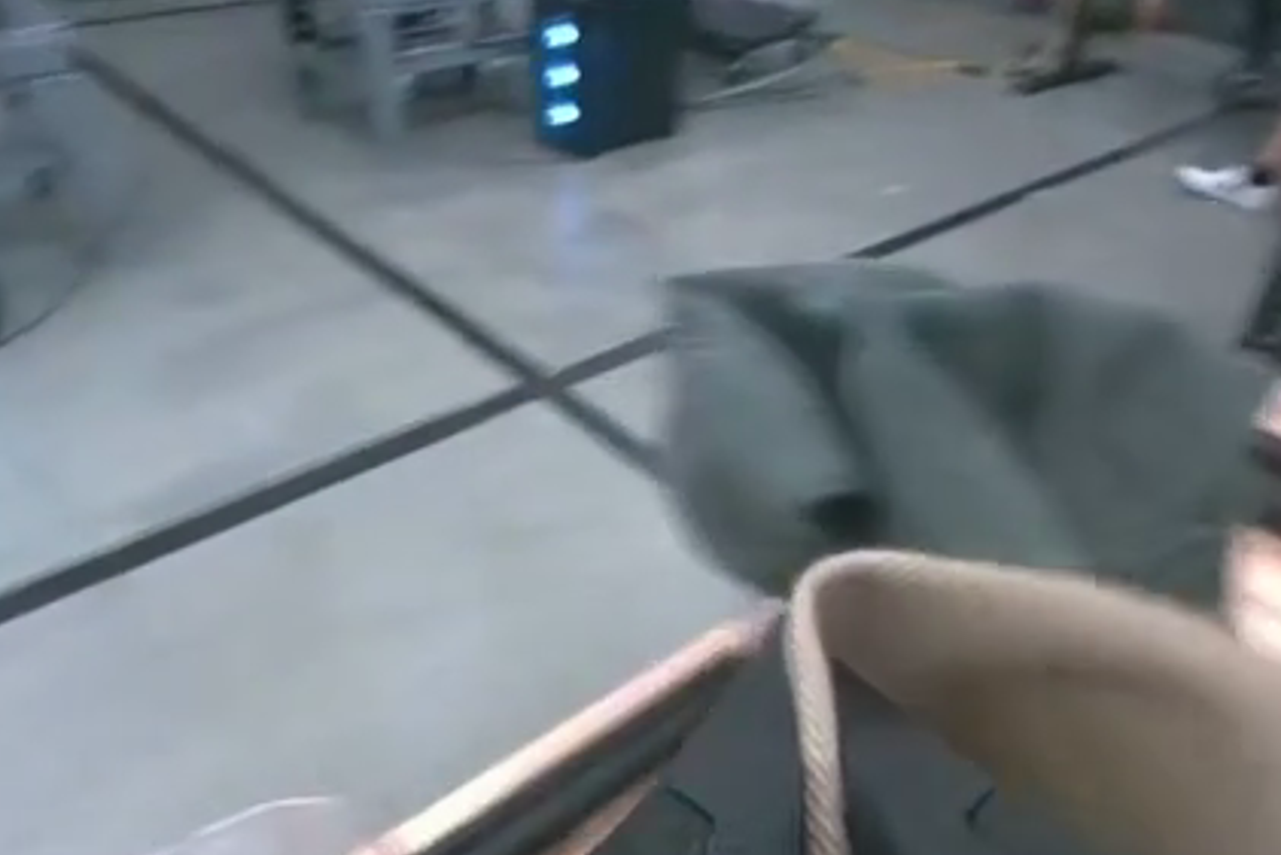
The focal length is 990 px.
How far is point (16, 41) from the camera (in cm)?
228.4
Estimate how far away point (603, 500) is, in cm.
194.2
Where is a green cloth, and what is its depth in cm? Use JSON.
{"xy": [926, 397], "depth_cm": 29.1}
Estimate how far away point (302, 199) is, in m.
2.956
